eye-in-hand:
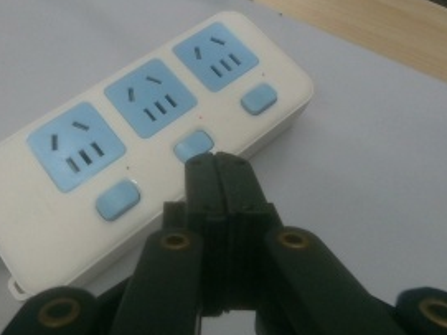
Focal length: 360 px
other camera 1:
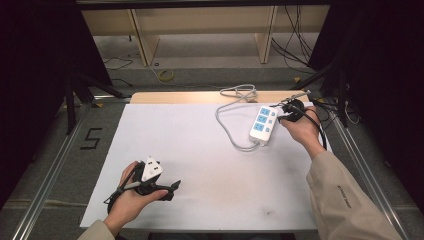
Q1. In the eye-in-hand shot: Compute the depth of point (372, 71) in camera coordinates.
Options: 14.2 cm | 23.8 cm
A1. 23.8 cm

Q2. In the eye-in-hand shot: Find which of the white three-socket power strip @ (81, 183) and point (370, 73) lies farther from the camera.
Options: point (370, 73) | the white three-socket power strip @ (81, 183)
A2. point (370, 73)

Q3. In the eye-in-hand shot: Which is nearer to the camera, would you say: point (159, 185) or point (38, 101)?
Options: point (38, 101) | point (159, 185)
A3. point (159, 185)

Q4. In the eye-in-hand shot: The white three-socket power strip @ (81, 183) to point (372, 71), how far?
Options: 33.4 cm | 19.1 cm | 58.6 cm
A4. 19.1 cm

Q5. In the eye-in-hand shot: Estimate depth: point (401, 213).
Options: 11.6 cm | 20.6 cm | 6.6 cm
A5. 20.6 cm

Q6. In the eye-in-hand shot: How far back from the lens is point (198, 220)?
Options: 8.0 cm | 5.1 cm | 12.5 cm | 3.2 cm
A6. 8.0 cm

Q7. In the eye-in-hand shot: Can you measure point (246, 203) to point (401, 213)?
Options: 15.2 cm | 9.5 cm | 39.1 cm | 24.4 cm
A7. 15.2 cm

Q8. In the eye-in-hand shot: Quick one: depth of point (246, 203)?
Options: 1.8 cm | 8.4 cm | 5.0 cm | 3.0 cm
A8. 8.4 cm

